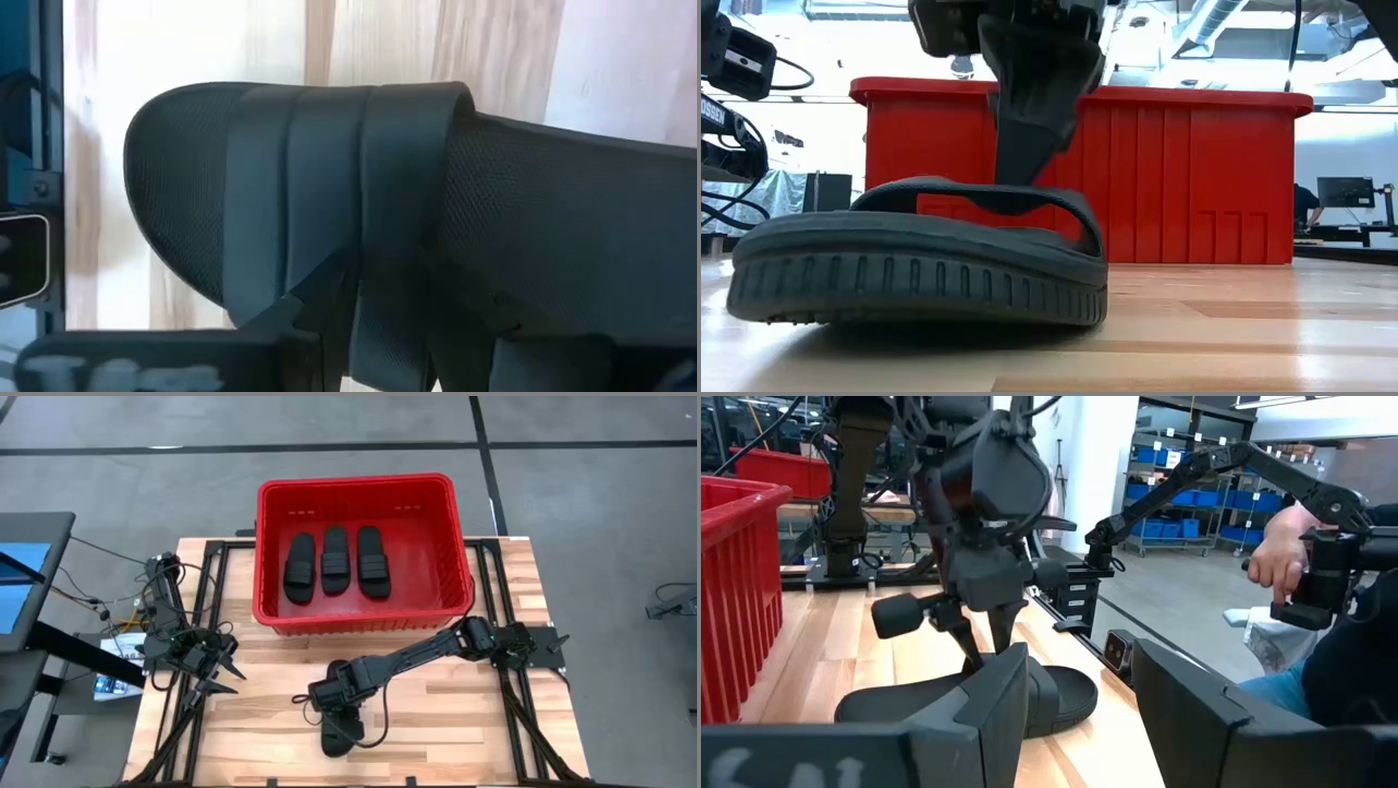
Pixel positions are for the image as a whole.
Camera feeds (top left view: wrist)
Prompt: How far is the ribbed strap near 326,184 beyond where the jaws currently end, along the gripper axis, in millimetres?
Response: Roughly 8 millimetres ahead of the tips.

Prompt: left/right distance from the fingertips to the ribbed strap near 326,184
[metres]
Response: Probably 0.018 metres left.

